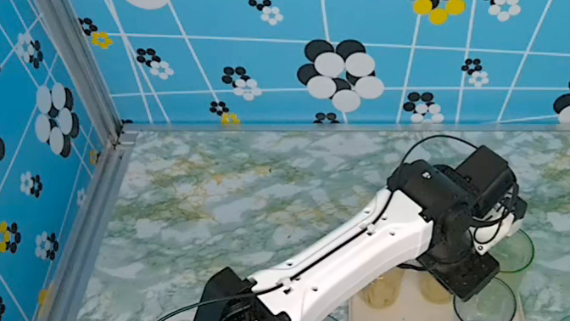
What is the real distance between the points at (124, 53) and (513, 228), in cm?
78.0
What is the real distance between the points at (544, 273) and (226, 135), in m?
0.648
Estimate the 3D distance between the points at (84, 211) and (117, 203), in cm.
9.2
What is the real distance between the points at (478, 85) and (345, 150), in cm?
28.5
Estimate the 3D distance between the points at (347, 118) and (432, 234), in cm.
68.9
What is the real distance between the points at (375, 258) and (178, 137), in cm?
76.7
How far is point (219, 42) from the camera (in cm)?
111.9
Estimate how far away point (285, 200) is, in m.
1.125
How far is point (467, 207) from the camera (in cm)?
62.4
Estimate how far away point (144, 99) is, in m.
1.228
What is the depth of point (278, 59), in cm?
115.6
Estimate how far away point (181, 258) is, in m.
1.050
